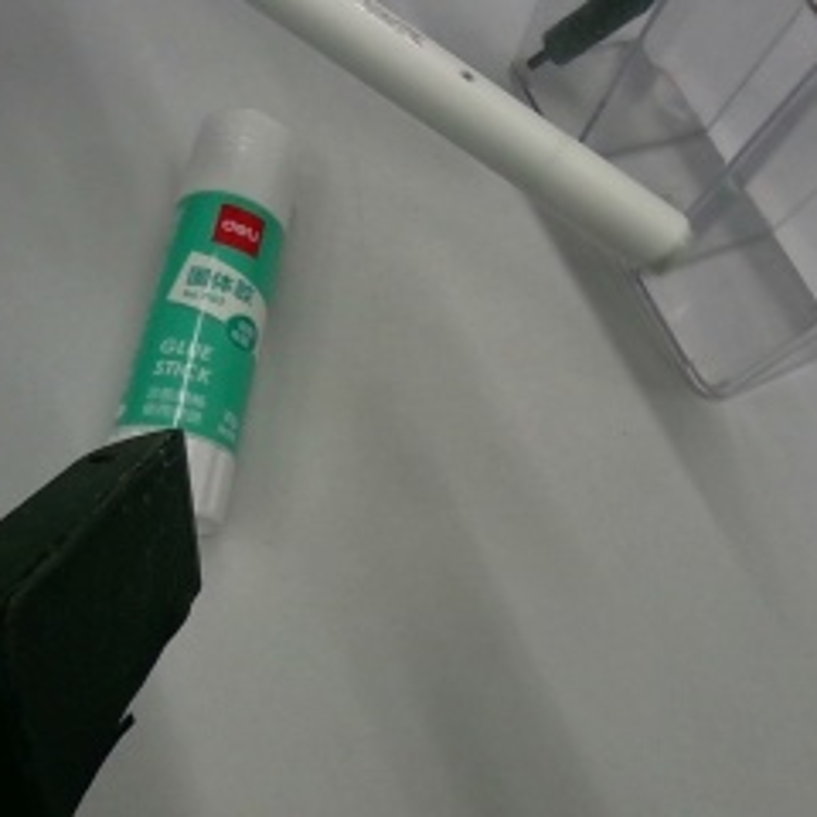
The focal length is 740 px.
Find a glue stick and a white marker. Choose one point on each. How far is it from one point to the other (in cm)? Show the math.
Glue stick: at (195, 359), depth ≈ 14.7 cm
White marker: at (553, 182), depth ≈ 12.7 cm
Difference in the image plane ≈ 7.4 cm
Depth difference = 14.7 - 12.7 = 2.0 cm
Straight-line distance = √(difference in the image plane² + depth difference²) = √(7.4² + 2.0²) = 7.7 cm
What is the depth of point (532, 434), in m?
0.189
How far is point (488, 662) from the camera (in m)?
0.164
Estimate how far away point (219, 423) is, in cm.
14.7
